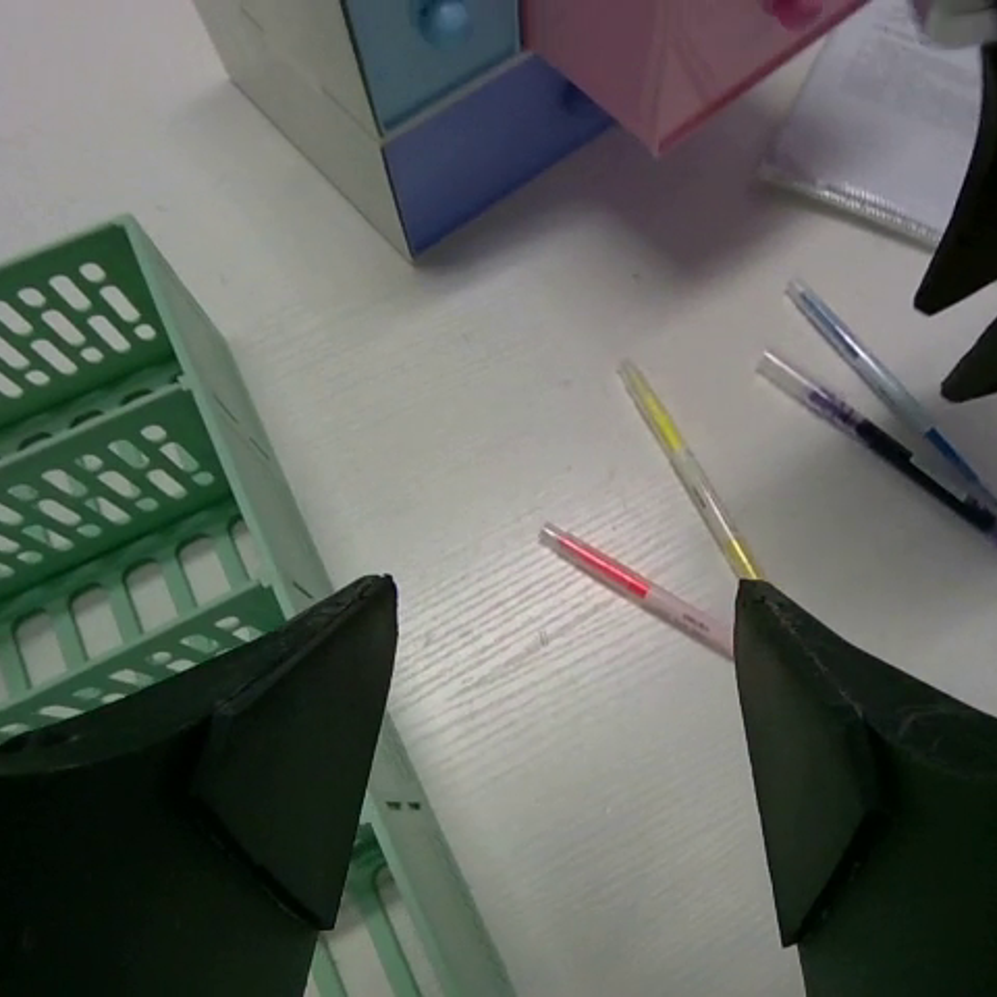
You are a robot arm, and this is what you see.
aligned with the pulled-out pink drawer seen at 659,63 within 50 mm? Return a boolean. true
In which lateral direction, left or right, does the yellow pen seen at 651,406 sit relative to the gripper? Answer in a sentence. The side of the gripper that the yellow pen seen at 651,406 is on is the right.
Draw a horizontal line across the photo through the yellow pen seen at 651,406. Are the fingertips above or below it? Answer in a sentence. The fingertips appear below the yellow pen seen at 651,406 in the photo.
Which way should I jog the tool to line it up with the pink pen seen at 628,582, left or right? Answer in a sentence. Relative to the gripper, the pink pen seen at 628,582 is on the right.
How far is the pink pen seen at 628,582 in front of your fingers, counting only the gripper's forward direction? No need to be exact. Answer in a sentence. Along the tool axis, the pink pen seen at 628,582 sits beyond the tool tip by 114 mm.
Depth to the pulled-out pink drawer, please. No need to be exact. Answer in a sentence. The pulled-out pink drawer has a depth from the camera of 296 mm.
